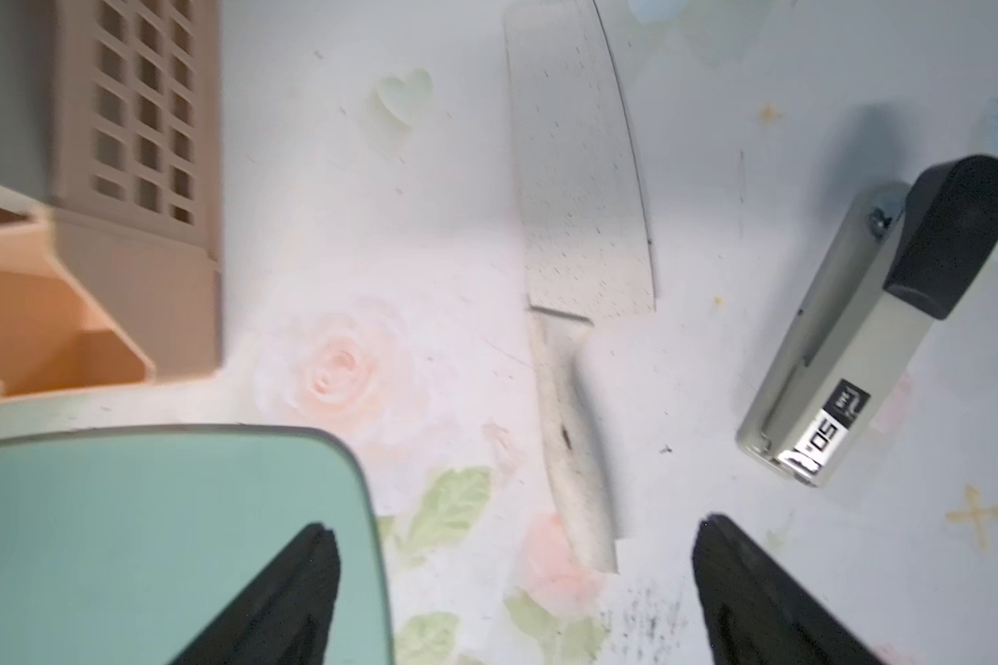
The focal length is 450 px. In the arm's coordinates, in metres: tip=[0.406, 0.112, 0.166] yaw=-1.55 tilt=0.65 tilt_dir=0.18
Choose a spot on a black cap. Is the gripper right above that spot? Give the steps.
Black cap: pixel (964, 196)
Spot straight below the gripper: (535, 430)
Offset right in the picture ~ 0.181 m
Offset up in the picture ~ 0.099 m
Picture right, in the arm's axes = (cos(yaw), sin(yaw)) = (cos(-1.55), sin(-1.55)) = (0.021, -1.000)
Picture up, in the arm's axes = (-sin(yaw), cos(yaw)) = (1.000, 0.021)
Move = offset right * picture right + offset up * picture up = 0.181 * (0.021, -1.000) + 0.099 * (1.000, 0.021) = (0.103, -0.179) m
Goal = tip + move = (0.406, 0.112) + (0.103, -0.179) = (0.509, -0.067) m
Distance to move = sqrt(0.103**2 + (-0.179)**2) = 0.207 m
Lined up (within 0.02 m)? 0.207 >= 0.02, so no
